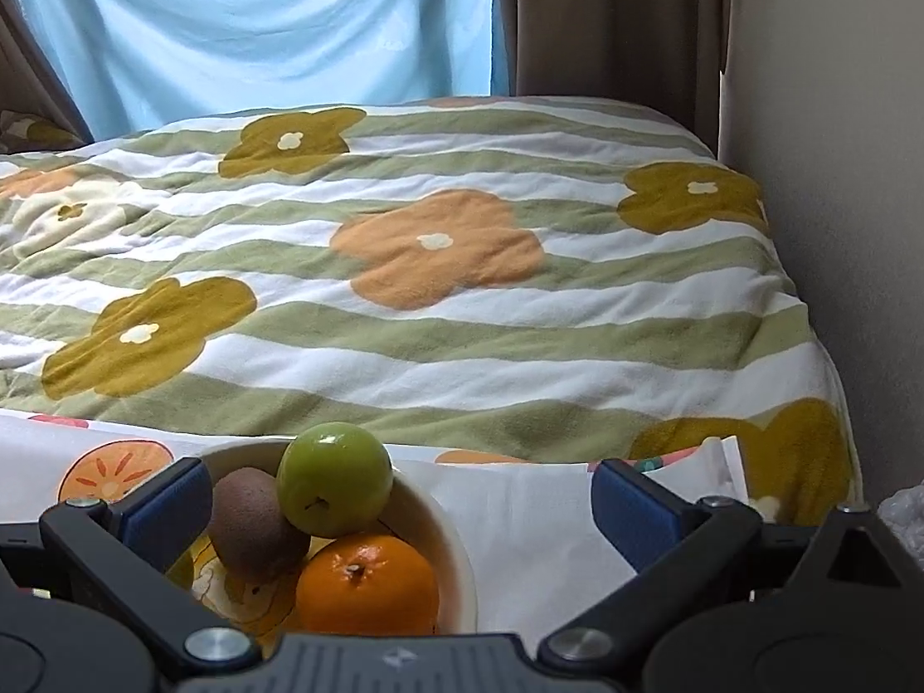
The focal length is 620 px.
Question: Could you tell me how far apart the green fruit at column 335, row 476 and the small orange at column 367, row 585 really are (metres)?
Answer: 0.051 m

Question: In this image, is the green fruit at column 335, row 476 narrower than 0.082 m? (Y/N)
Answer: Y

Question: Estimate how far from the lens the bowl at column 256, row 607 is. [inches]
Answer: 10.9 in

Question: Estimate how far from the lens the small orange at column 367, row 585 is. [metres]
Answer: 0.232 m

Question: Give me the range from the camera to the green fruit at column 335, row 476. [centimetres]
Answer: 26.2 cm

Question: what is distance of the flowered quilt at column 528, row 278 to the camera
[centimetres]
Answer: 76.5 cm

